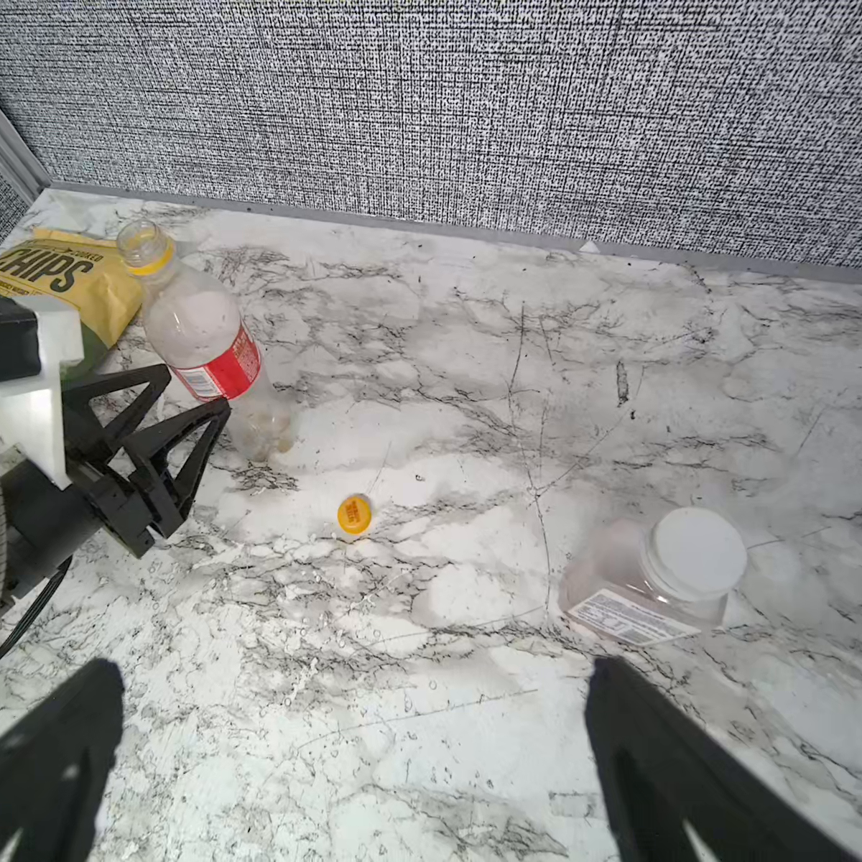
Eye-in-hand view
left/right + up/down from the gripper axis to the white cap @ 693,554 You'd move 157mm right and 69mm down.
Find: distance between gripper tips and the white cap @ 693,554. About 208mm from the white cap @ 693,554.
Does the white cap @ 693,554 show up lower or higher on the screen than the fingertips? In the image, the white cap @ 693,554 appears higher than the fingertips.
